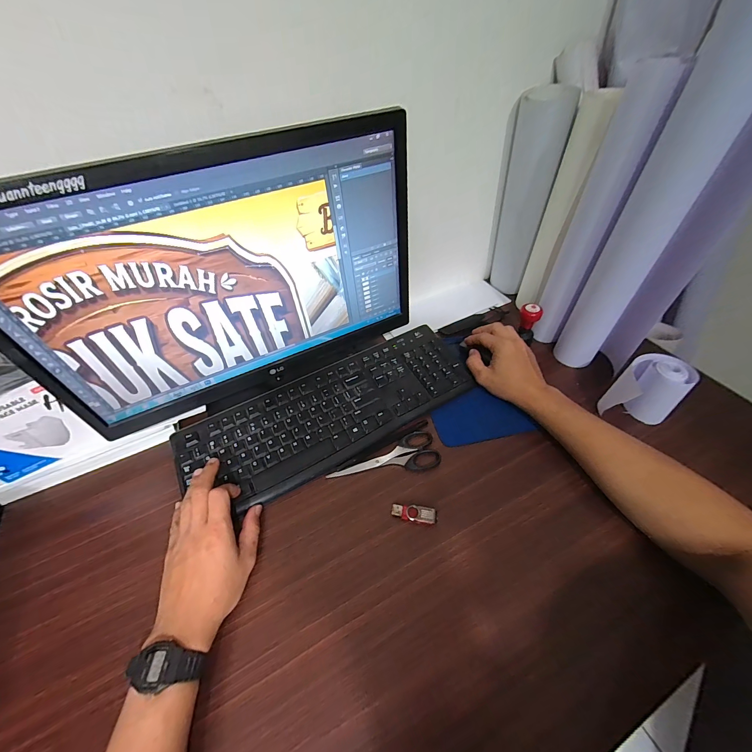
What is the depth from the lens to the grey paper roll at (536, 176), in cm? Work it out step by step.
Opposite edges: (556, 84), (493, 287)
Real size parallel to the image plane ≈ 37.4 cm
Size in pixels = sqrt((556 - 493)^2 + (287 - 84)^2) = 213 px
Focal length ≈ 320 px
Depth = focal length * real size / size in pixels = 320 * 37.4 / 213 = 56.2 cm
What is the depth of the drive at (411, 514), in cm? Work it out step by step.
Opposite edges: (391, 510), (437, 518)
Real size parallel to the image plane ≈ 5.7 cm
Size in pixels = sqrt((437 - 391)^2 + (518 - 510)^2) = 47 px
Depth = focal length * real size / size in pixels = 320 * 5.7 / 47 = 38.8 cm
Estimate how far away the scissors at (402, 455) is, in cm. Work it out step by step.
Opposite edges: (327, 478), (430, 433)
Real size parallel to the image plane ≈ 15.5 cm
Size in pixels = sqrt((430 - 327)^2 + (478 - 433)^2) = 112 px
Depth = focal length * real size / size in pixels = 320 * 15.5 / 112 = 44.3 cm
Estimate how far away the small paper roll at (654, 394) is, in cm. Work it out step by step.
Opposite edges: (597, 410), (698, 374)
Real size parallel to the image plane ≈ 15.2 cm
Size in pixels = sqrt((698 - 597)^2 + (410 - 374)^2) = 107 px
Depth = focal length * real size / size in pixels = 320 * 15.2 / 107 = 45.5 cm
